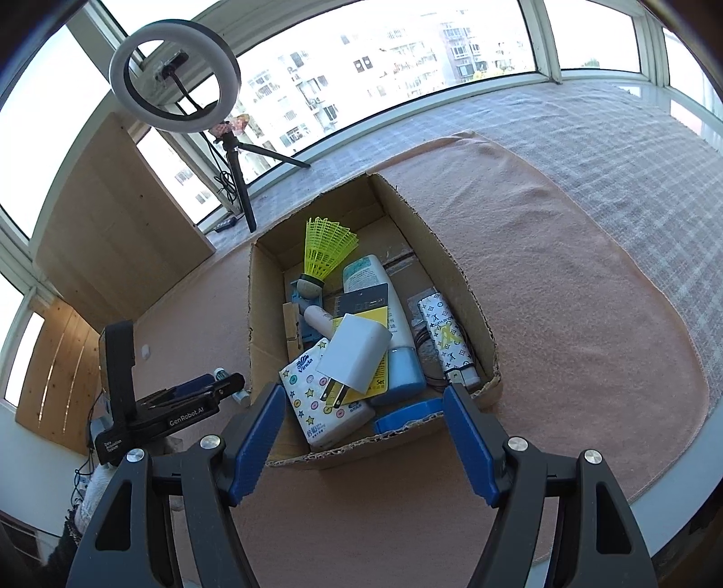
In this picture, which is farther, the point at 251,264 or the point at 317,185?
the point at 317,185

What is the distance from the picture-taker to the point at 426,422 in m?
0.14

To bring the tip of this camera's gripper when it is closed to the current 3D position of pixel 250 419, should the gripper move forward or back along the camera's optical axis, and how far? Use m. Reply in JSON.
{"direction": "back", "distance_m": 0.045}

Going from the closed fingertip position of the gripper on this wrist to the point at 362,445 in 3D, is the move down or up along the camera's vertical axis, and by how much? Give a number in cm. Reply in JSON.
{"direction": "down", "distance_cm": 3.7}

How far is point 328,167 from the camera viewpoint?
1.618 ft

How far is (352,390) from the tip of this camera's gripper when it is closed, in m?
0.06

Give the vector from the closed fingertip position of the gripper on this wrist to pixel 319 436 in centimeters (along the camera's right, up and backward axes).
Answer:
(-3.3, -5.3, -5.9)

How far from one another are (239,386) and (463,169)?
0.39m

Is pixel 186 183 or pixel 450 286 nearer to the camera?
pixel 450 286

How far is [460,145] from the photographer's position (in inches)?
14.05

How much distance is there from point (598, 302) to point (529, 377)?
3.80 inches

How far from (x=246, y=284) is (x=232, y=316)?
0.181 feet

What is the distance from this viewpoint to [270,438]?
0.09 m

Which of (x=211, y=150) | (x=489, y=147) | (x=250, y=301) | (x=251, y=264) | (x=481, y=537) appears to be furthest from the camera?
(x=211, y=150)

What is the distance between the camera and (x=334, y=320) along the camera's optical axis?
234 millimetres

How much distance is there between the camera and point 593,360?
6.24 inches

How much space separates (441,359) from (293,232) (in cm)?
22.8

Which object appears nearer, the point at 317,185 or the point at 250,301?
the point at 250,301

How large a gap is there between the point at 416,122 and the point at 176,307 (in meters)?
0.62

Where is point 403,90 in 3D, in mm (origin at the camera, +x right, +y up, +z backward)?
(92, 505, -478)

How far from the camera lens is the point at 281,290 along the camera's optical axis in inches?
12.64

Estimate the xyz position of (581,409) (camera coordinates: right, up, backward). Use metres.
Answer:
(0.158, -0.069, -0.147)

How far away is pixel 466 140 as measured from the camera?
0.35 meters

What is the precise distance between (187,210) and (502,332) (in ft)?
2.38

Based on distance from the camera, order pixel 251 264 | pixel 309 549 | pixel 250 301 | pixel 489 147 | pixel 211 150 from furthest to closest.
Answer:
pixel 211 150, pixel 489 147, pixel 251 264, pixel 250 301, pixel 309 549

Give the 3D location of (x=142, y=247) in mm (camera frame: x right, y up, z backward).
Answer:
(-483, 147, -458)

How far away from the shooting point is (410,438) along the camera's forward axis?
0.553 feet
